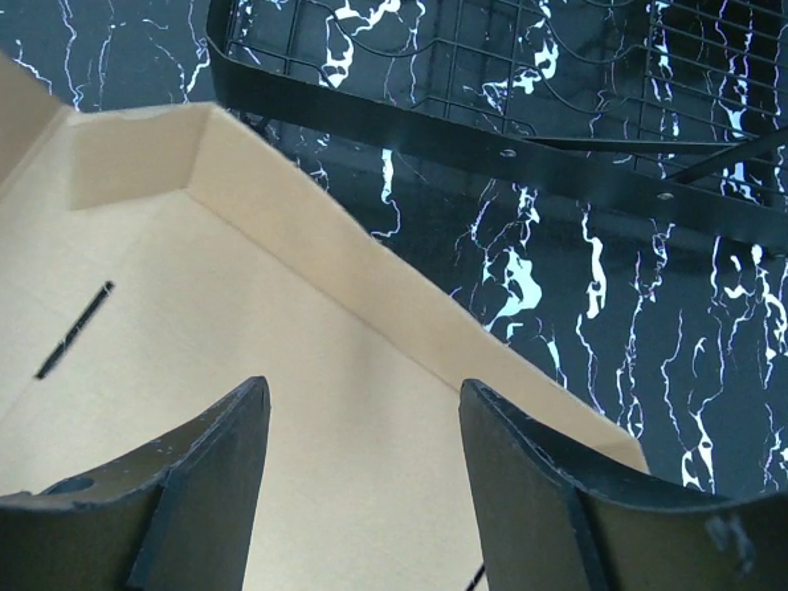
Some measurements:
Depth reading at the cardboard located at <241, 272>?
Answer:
about 283 mm
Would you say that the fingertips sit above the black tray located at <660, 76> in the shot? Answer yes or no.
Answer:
no
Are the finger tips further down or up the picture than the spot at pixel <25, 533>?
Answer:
up
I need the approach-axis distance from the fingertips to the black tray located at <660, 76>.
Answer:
about 276 mm
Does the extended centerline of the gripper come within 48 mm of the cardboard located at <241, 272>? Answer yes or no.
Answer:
no
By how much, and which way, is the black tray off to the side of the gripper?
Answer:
203 mm to the right
